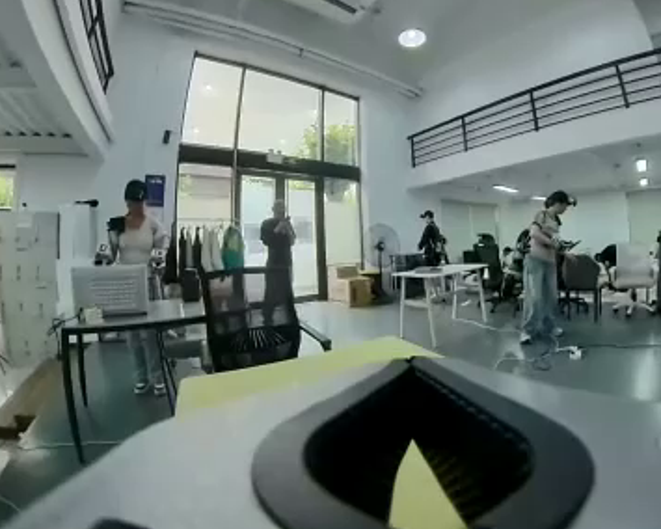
Input: What distance is the spot at (390, 120) from the camera at?
A. 5.71m B. 3.09m
Output: A. 5.71m
Input: How far is the spot at (254, 153) from where the picture was taken?
A. 4.63m B. 8.55m
Output: A. 4.63m
Input: The spot at (302, 207) to the spot at (645, 129), how far?
A. 27.31m B. 5.66m C. 12.43m
Output: B. 5.66m
Input: How much extra distance from the camera does the spot at (473, 95) have compared with the spot at (645, 129)?
A. 7.65m B. 4.29m C. 2.41m
Output: C. 2.41m
Input: does the spot at (229, 127) exceed 2m in distance from the camera
A. Yes B. No
Output: A. Yes
Input: Please report the distance between the lens and the spot at (302, 207).
A. 3.53m B. 5.17m
Output: B. 5.17m
Input: What's the 3D distance the spot at (229, 127) to the spot at (390, 120)?
A. 3.44m B. 1.85m
Output: A. 3.44m
